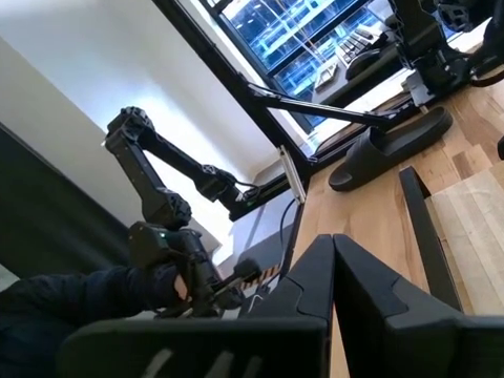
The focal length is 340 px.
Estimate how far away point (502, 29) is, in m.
0.335
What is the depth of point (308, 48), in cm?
344.9
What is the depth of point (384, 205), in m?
0.555
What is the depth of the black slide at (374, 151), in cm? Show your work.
Actual span ≈ 25.6 cm
Opposite edges: (328, 179), (444, 110)
Span in the image = √((444 - 328)² + (179 - 110)²) = 135 px
Depth = focal length × actual span / span in the image = 340 × 25.6 / 135 = 64.5 cm
